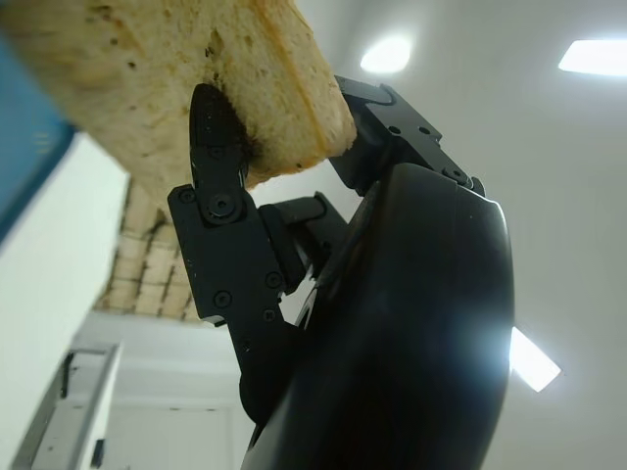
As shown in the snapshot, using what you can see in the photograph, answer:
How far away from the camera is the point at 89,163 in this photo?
1.109ft

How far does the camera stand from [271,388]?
6.7cm
